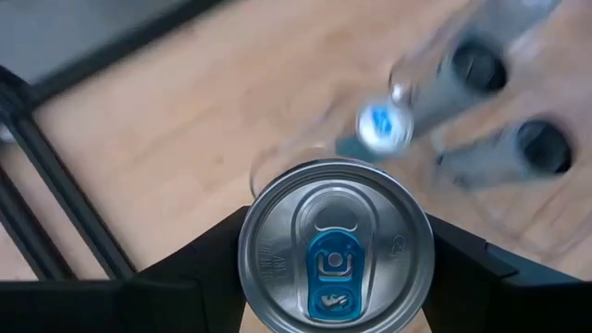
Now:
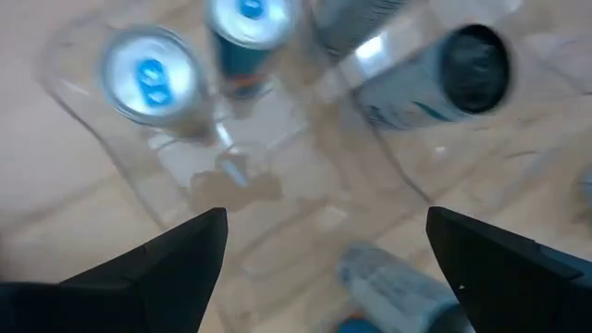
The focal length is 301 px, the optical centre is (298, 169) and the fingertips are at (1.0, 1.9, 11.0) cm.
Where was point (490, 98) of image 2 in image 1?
[559, 166]
